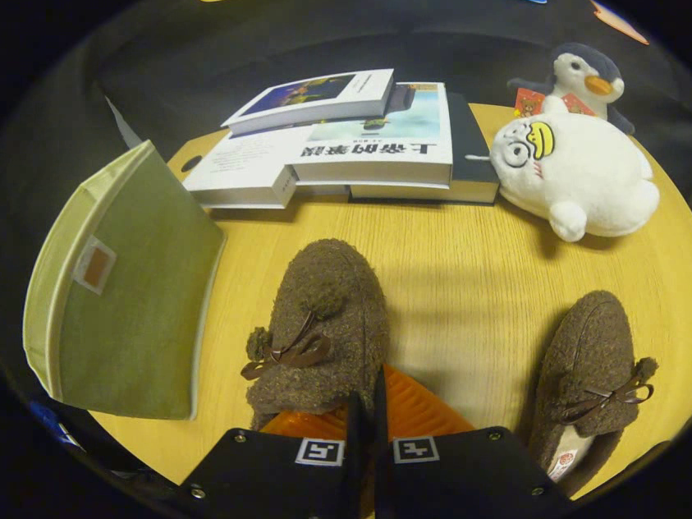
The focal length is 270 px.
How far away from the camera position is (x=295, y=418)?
89 millimetres

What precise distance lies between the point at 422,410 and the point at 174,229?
0.262m

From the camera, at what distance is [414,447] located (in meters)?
0.059

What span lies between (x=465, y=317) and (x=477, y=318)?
10mm

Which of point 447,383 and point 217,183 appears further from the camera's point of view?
point 217,183

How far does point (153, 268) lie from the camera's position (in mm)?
195

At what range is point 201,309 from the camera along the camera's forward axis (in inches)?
10.23

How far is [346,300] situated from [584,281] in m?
0.242

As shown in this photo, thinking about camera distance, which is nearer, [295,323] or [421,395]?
[421,395]

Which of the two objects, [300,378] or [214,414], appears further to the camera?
[214,414]

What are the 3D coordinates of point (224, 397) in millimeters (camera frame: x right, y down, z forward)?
(-123, 152, 212)

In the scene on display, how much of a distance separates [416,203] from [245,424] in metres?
0.317

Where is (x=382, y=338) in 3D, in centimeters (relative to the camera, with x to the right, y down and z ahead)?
(1.9, 4.8, 13.5)

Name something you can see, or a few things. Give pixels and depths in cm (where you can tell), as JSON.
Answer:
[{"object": "green storage box", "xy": [123, 285]}, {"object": "table", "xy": [460, 268], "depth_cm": 23.4}]

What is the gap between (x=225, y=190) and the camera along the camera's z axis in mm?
269

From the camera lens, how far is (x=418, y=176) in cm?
23.2

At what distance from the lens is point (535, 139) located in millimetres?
181

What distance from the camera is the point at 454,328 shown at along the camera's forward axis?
20.6 cm
